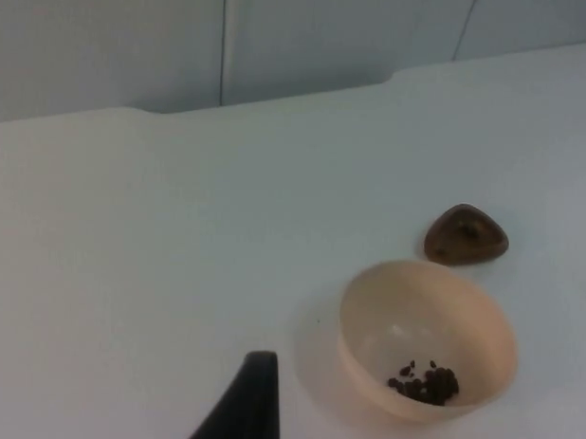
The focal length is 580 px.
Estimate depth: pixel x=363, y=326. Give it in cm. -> 51.9 cm.
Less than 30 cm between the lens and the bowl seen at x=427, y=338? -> no
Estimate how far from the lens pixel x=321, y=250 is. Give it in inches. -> 23.9 in.
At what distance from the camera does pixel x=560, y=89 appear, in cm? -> The depth is 93.8 cm.
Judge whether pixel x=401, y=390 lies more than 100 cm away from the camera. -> no
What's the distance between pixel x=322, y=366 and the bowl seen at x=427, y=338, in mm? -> approx 101 mm
